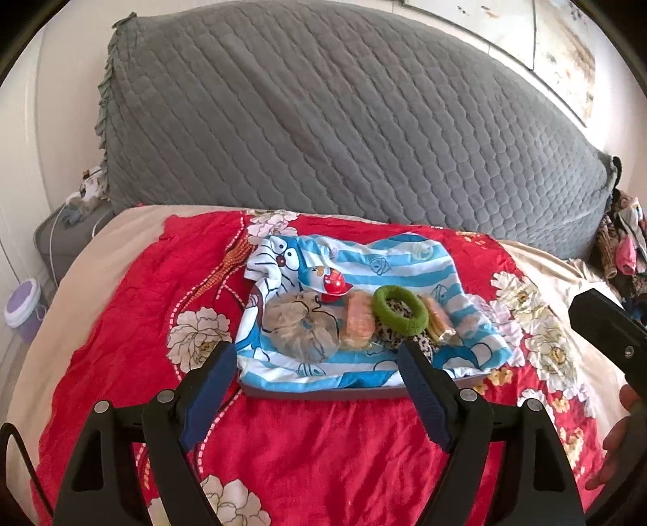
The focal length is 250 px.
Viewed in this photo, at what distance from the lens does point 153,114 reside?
405mm

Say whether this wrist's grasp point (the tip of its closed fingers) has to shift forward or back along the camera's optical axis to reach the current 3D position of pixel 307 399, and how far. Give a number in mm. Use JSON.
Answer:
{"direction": "forward", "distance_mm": 114}

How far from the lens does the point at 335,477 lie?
18.5 cm

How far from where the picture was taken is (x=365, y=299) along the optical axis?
1.084 ft

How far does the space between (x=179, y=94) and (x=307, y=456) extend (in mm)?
703

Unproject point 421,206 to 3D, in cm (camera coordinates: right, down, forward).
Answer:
(26.5, -18.5, 59.5)

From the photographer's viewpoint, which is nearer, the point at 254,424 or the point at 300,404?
the point at 254,424

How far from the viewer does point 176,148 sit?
0.47 metres

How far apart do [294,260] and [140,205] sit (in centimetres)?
48.8

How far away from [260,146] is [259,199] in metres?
0.13

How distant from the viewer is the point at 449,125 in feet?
1.57

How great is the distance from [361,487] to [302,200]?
56.4 cm

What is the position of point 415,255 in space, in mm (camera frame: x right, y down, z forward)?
(156, -35, 385)

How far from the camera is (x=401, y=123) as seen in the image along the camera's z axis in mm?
482

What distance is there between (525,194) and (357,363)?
0.78 meters

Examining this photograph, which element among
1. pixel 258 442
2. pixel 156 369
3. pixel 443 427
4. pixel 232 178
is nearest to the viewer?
pixel 443 427

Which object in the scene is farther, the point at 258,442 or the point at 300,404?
the point at 300,404

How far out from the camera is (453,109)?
453 mm

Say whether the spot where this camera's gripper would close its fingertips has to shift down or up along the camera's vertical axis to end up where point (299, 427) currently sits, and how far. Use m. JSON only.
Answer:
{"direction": "down", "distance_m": 0.121}

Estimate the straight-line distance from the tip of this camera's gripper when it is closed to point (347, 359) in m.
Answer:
0.17

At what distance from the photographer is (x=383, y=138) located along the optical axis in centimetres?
50.4

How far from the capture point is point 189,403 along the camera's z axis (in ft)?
0.22

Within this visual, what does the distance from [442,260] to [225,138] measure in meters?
0.52

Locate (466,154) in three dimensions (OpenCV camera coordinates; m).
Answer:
(0.386, -0.325, 0.520)

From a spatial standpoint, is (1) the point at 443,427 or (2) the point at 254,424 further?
(2) the point at 254,424

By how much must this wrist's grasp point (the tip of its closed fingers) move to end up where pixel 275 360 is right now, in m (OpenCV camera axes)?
(-0.050, 0.059, 0.138)

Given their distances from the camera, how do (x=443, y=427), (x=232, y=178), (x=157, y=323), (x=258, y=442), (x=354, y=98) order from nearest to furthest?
1. (x=443, y=427)
2. (x=258, y=442)
3. (x=157, y=323)
4. (x=354, y=98)
5. (x=232, y=178)
